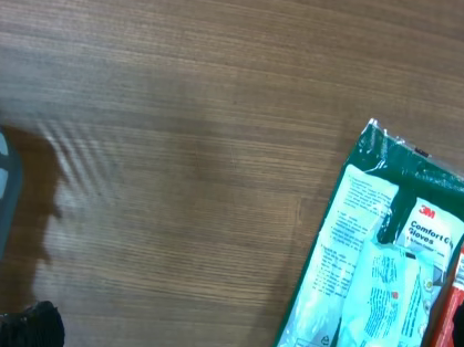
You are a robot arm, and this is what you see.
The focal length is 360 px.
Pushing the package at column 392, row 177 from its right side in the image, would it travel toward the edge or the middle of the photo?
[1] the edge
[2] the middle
2
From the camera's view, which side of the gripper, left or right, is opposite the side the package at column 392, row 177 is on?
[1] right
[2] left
2
